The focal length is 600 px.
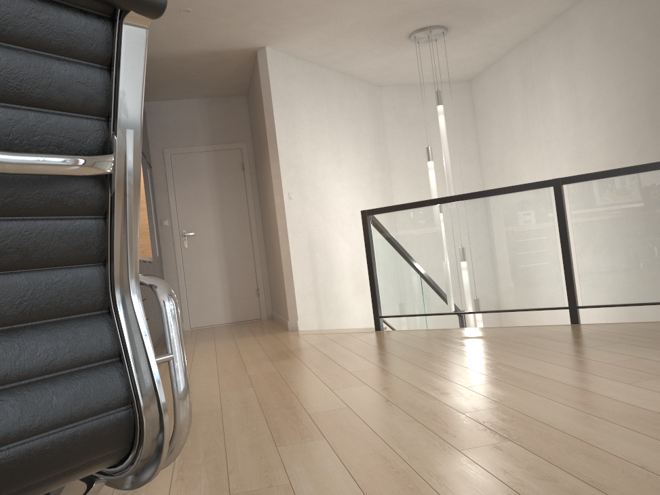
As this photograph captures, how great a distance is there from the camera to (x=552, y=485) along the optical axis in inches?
61.9

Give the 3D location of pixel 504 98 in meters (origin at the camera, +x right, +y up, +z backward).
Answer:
(2.03, 1.73, -7.02)

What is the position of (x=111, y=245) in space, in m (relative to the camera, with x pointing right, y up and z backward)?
(-0.26, 0.00, -0.72)

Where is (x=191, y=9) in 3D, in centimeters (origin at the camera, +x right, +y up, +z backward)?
(-108, 186, -467)

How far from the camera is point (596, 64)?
539 cm

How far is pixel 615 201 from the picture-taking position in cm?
395

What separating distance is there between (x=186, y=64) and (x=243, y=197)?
1788 millimetres

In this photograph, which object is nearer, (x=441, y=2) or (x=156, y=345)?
(x=441, y=2)

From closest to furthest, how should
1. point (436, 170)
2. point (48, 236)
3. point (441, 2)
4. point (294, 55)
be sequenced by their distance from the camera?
point (48, 236) → point (441, 2) → point (294, 55) → point (436, 170)

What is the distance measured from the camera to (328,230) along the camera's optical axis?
623cm

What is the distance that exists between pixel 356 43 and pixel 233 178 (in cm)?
222

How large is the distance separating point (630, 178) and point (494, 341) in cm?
138

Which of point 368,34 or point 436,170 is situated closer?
point 368,34

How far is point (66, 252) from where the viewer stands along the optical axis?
0.68m

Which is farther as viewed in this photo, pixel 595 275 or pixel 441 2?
pixel 441 2

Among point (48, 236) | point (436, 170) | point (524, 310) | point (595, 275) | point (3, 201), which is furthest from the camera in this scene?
point (436, 170)

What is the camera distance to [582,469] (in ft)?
5.41

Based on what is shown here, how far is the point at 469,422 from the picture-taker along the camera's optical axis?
219cm

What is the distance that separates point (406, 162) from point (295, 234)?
8.04ft

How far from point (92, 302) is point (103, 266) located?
0.05 meters

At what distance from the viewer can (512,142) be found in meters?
6.96

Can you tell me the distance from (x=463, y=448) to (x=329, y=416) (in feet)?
2.35

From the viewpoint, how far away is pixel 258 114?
244 inches
